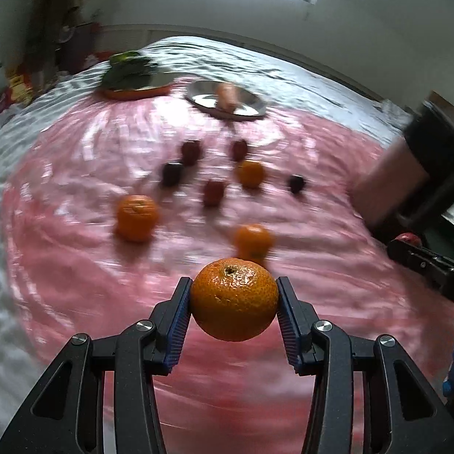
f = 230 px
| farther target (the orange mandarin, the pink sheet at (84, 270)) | pink sheet |
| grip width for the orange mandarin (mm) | 42 |
